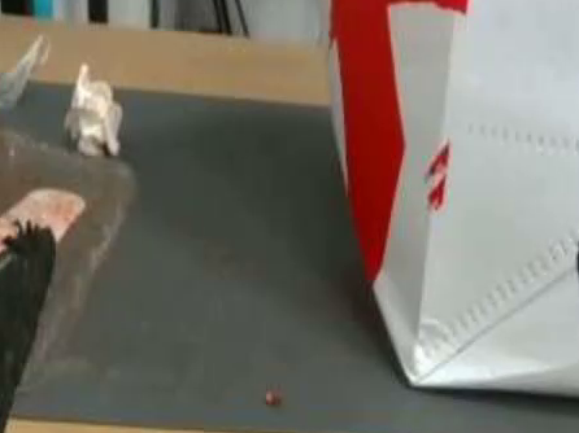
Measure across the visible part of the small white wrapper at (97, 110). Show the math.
Real span ≈ 4.1 cm
Edge pixels: (68, 108), (122, 113)
Span in pixels = √((122 - 68)² + (113 - 108)²) = 54 px
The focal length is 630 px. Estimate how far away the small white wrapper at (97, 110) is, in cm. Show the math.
Depth = focal length × real span / span in pixels = 630 × 4.1 / 54 = 47.8 cm
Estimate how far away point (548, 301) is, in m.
0.284
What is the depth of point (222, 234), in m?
0.414
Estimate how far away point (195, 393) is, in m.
0.294
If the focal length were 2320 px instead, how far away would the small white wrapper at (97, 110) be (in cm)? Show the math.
Depth = focal length × real span / span in pixels = 2320 × 4.1 / 54 = 176.1 cm
